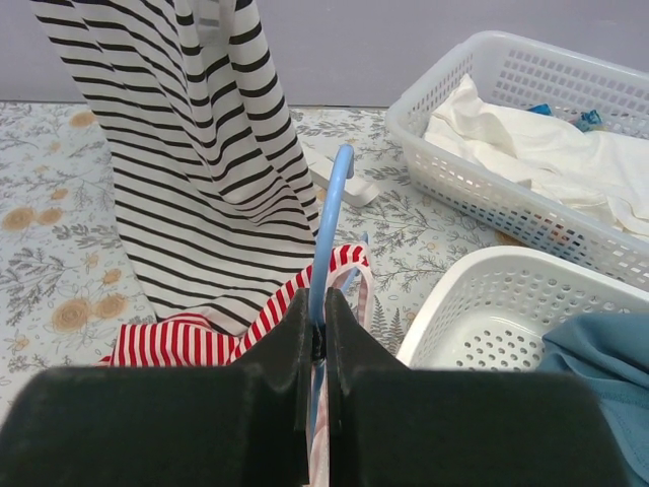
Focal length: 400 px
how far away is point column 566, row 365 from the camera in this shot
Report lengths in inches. 13.3 inches.
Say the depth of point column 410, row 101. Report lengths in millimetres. 451 millimetres.
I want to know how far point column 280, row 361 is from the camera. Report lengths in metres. 0.081 metres.
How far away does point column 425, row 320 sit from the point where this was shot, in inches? 12.2 inches.
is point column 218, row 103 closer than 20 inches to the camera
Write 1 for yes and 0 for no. 1
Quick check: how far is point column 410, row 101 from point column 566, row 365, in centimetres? 31.0 centimetres.
